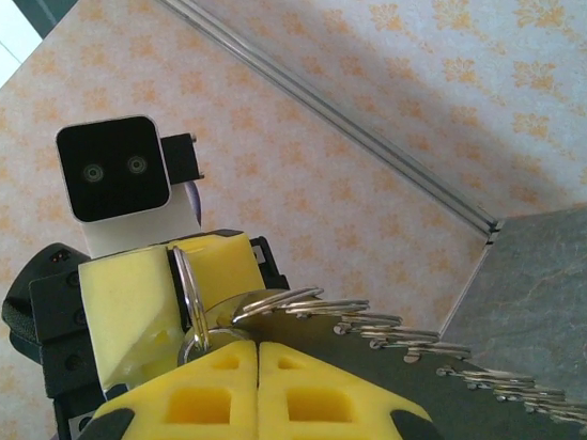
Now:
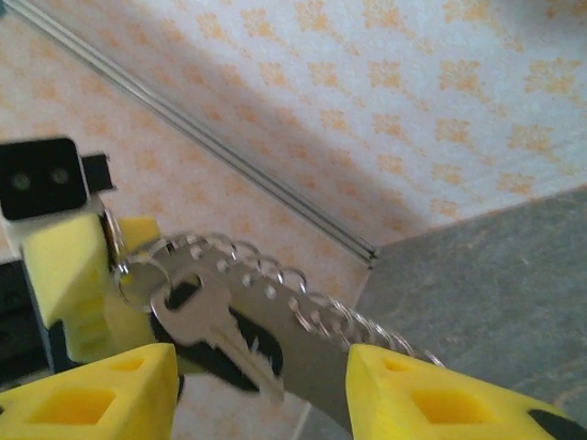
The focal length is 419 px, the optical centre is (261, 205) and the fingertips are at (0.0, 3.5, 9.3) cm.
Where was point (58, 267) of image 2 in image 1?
[117, 320]
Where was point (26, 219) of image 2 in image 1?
[99, 221]
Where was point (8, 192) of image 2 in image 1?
[78, 186]
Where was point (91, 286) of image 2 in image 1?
[158, 348]
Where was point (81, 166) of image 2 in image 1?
[162, 152]
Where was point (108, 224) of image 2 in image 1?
[178, 272]
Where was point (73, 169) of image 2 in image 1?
[152, 156]
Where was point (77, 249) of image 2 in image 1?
[140, 302]
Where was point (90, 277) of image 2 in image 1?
[156, 339]
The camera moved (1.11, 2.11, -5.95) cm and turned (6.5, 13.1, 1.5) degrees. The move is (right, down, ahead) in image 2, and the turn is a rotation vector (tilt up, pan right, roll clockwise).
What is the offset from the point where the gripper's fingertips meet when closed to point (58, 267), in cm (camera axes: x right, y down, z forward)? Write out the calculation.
Same point in image 1: (117, 320)
Lens distortion: small
With the camera's turn undone = (117, 320) rotated by (-6.5, -13.1, -1.5) degrees = (-6, 396)
Disparity in y = 396 - 267 = 129 px
Pixels from centre = 396 - 205 = 191 px
Depth = (focal length * move down - pixels from centre * move ahead) / disparity = (419 * 2.11 - 191 * (-5.95)) / 129 = (884.09 - (-1136.45)) / 129 = 2020.54 / 129 = 15.7 cm
Right of the camera = (x - centre x) * depth / focal length = (58 - 261) * 15.7 / 419 = -7.6 cm
Down from the camera = (y - centre y) * depth / focal length = (267 - 205) * 15.7 / 419 = 2.3 cm
From the fingertips = (right, down, depth) - fingertips = (-7.6, 2.3, 15.7) - (0.0, 3.5, 9.3) = (-7.6, -1.2, 6.4) cm
Between the fingers? no
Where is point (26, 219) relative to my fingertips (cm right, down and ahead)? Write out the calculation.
Same point in image 1: (99, 221)
Lens distortion: small
With the camera's turn undone = (99, 221) rotated by (-6.5, -13.1, -1.5) degrees = (-26, 281)
Disparity in y = 281 - 219 = 62 px
Pixels from centre = 281 - 205 = 76 px
Depth = (focal length * move down - pixels from centre * move ahead) / disparity = (419 * 2.11 - 76 * (-5.95)) / 62 = (884.09 - (-452.2)) / 62 = 1336.29 / 62 = 21.6 cm
Right of the camera: about -12.3 cm
Down from the camera: about 0.7 cm
From the fingertips = (right, down, depth) - fingertips = (-12.3, 0.7, 21.6) - (0.0, 3.5, 9.3) = (-12.3, -2.8, 12.3) cm
Between the fingers? no
